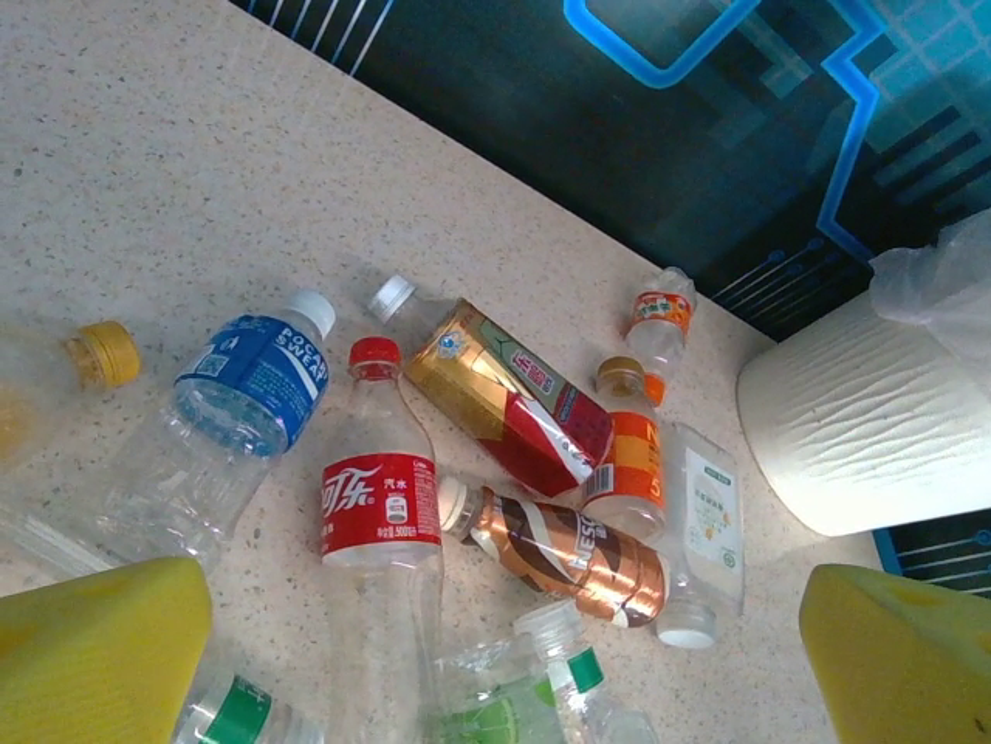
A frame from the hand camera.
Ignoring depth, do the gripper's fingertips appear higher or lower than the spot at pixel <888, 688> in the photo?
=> higher
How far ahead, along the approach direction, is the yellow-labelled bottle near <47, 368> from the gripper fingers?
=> roughly 0.149 m
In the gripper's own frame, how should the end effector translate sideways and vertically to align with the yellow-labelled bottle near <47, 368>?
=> left 0.189 m and down 0.038 m
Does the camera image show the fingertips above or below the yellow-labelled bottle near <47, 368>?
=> below
